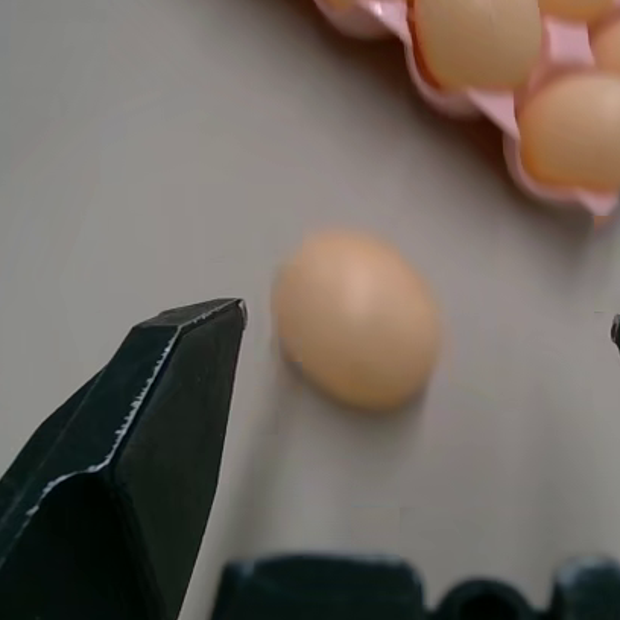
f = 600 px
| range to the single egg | 13.8 cm |
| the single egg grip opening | 4.5 cm |
